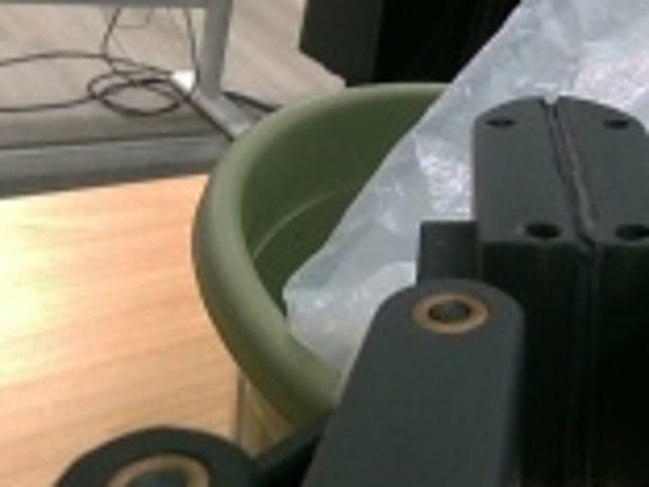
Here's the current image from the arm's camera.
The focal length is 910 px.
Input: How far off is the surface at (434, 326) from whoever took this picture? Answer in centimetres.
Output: 7.6
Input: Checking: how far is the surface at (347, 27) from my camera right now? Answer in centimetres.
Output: 216.5
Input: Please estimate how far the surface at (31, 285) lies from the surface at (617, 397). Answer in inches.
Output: 18.1
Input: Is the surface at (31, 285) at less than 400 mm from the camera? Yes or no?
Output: No
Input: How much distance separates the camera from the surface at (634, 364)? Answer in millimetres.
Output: 85
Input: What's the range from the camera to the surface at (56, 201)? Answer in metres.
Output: 0.587
